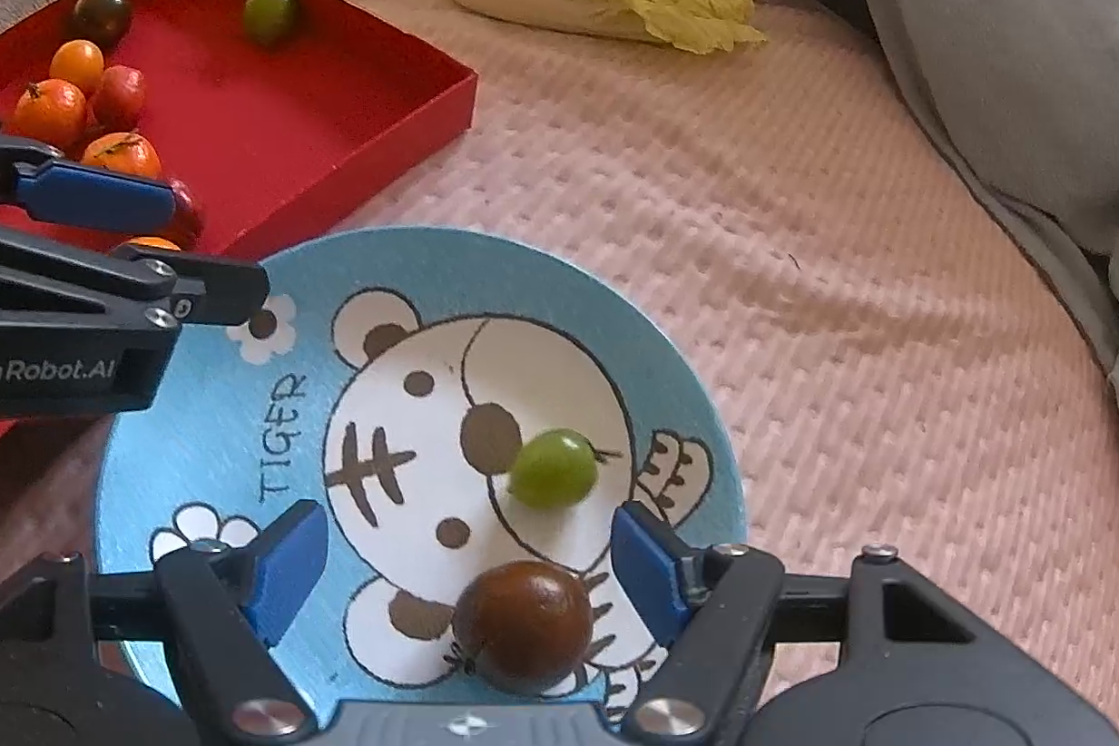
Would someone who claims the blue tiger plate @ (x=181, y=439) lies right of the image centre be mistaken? yes
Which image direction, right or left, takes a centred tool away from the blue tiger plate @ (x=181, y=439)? right
